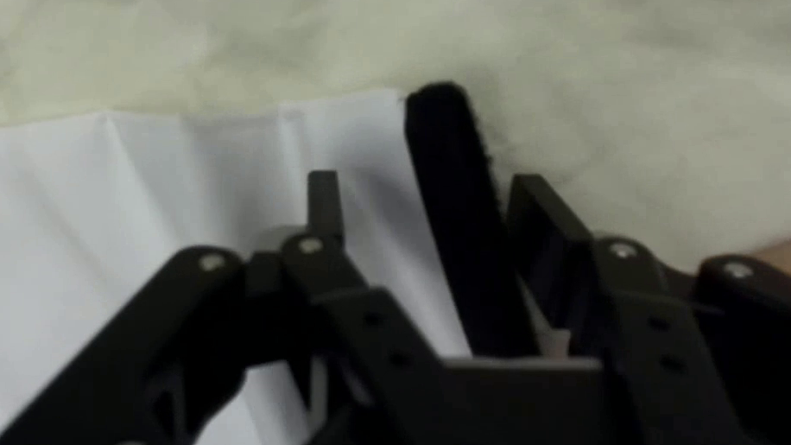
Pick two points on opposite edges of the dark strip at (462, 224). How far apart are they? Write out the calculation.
Actual span: about 1.7 cm
Opposite edges: (433, 233), (501, 214)
Span in pixels = sqrt((501 - 433)^2 + (233 - 214)^2) = 71 px
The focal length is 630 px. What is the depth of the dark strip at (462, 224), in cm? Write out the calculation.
Distance = focal length * actual span / span in pixels = 630 * 1.7 / 71 = 15.1 cm
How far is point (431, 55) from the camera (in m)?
0.167
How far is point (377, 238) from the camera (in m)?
0.173
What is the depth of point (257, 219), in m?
0.189
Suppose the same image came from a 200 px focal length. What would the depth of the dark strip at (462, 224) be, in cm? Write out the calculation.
Distance = focal length * actual span / span in pixels = 200 * 1.7 / 71 = 4.8 cm
